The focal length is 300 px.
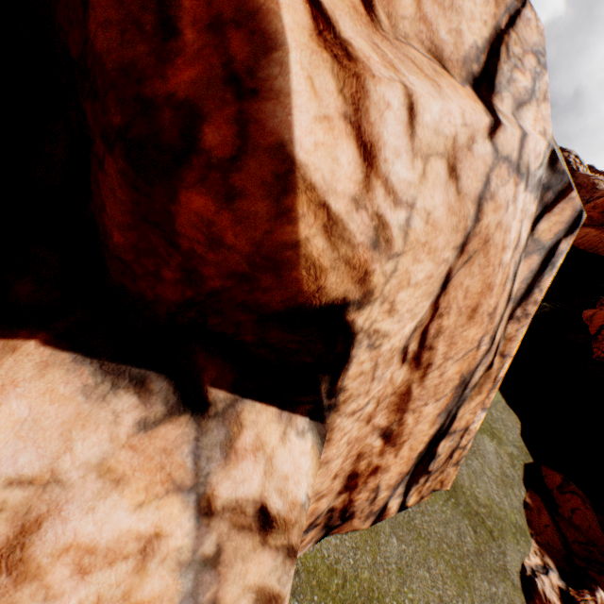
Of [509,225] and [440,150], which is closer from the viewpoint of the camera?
[440,150]

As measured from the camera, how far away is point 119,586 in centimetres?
172

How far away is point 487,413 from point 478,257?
36.6 feet

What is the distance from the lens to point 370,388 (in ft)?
11.1

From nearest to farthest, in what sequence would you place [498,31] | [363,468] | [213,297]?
1. [213,297]
2. [498,31]
3. [363,468]

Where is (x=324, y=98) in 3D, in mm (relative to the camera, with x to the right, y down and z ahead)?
(129, -1183, 1757)

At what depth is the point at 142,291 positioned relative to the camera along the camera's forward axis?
2135mm

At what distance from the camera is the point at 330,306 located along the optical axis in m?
2.16

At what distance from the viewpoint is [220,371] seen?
8.04ft

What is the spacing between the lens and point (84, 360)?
6.33 feet

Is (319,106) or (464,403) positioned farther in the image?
(464,403)

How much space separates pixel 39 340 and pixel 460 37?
4746mm

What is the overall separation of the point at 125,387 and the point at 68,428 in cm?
35

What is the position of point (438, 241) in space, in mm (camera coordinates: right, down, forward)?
(1281, -572, 2838)

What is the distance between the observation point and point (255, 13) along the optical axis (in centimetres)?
159

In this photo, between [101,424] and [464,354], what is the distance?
4.96 metres

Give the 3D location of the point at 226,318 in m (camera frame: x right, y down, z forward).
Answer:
(-0.55, 0.12, 2.20)

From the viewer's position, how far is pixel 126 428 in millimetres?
1947

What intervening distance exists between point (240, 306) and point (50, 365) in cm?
118

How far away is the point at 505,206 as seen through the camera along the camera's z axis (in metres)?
3.71

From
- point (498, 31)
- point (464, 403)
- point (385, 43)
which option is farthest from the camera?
point (464, 403)

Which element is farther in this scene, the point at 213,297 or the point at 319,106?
the point at 213,297

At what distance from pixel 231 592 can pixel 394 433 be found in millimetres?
3530
